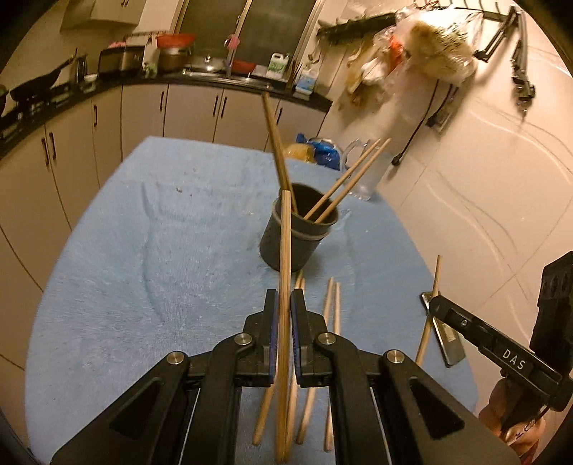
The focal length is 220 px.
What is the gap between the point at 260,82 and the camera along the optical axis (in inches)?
51.68

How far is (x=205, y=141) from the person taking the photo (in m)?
1.31

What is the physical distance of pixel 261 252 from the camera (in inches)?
12.24

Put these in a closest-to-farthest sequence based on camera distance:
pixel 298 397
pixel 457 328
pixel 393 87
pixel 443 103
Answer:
pixel 457 328, pixel 298 397, pixel 443 103, pixel 393 87

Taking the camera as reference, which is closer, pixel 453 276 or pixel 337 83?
pixel 453 276

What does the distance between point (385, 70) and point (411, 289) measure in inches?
34.66

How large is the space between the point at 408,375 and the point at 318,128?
155.9cm

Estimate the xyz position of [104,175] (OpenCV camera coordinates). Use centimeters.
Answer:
(-117.3, -41.1, 102.9)

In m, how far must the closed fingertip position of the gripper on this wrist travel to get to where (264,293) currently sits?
0.15

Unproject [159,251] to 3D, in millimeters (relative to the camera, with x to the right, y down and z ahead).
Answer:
(-166, 17, 258)

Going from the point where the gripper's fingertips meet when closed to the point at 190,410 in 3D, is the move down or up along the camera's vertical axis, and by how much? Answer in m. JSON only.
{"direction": "down", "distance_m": 0.028}

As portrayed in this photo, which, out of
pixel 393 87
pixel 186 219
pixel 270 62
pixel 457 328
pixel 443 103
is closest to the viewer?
pixel 457 328

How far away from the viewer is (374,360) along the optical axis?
0.230 feet

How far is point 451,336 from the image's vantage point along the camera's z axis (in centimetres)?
29.9

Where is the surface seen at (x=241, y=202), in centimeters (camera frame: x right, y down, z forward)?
(-7.8, -6.3, 38.3)

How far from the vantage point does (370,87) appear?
80.4 centimetres

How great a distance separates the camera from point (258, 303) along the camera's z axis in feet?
0.85

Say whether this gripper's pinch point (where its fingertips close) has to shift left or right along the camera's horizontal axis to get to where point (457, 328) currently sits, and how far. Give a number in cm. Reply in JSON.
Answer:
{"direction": "right", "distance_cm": 14.1}

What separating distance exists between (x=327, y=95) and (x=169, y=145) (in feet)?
4.17

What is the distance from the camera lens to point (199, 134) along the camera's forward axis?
4.161ft

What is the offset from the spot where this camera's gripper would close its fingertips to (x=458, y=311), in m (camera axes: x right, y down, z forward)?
(0.144, 0.025, 0.003)

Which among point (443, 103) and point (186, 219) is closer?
point (186, 219)

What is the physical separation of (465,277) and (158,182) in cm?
74.5

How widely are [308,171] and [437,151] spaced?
43.3cm

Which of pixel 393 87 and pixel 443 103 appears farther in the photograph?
pixel 393 87

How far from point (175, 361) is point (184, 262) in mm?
218

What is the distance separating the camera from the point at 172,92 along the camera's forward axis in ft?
3.30
